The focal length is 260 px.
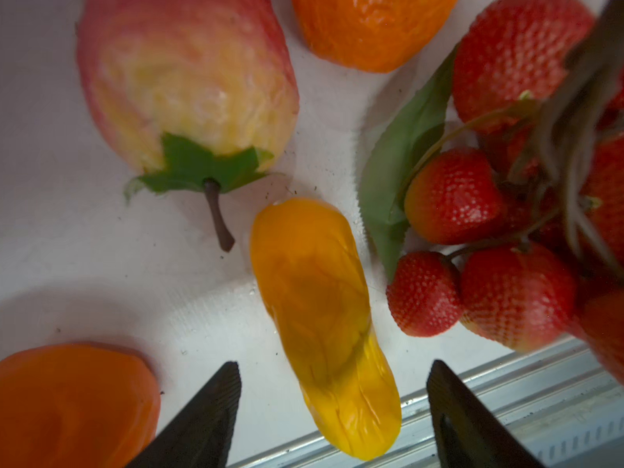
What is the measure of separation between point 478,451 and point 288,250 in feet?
0.245

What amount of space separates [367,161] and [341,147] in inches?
0.54

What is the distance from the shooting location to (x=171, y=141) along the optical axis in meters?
0.065

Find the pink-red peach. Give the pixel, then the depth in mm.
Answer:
[188,81], 60 mm

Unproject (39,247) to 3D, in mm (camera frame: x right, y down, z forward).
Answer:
(-114, 5, 119)

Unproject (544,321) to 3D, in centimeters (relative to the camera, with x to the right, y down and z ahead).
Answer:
(7.6, 2.7, 8.1)

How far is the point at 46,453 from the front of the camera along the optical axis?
9.0cm

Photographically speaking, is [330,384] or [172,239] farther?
[172,239]

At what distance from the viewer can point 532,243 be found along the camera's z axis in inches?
3.51

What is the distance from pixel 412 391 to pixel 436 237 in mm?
116

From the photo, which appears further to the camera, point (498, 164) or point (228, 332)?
point (228, 332)

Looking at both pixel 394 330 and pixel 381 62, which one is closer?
pixel 381 62

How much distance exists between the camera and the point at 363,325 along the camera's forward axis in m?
0.104

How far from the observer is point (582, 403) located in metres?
0.192

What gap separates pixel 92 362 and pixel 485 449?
0.472 feet

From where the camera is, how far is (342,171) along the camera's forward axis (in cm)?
12.1

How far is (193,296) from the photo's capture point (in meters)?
0.133

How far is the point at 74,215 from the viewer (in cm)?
11.6
